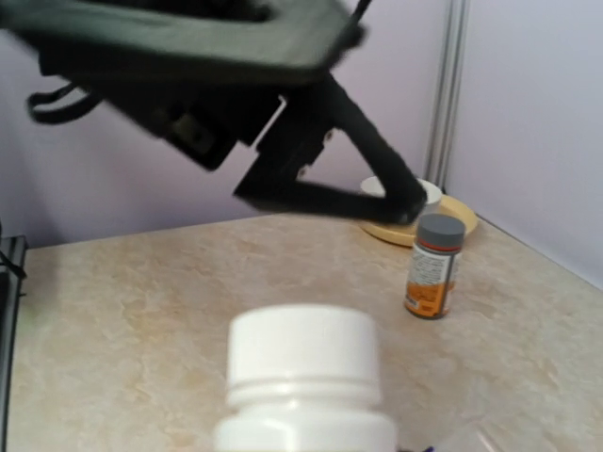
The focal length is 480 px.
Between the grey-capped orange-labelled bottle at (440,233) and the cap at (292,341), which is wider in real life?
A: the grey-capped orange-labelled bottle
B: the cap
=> A
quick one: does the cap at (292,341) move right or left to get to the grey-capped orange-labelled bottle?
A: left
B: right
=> B
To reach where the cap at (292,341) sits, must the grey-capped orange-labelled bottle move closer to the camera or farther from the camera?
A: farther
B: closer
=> B
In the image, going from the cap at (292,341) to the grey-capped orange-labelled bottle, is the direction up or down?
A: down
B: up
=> B
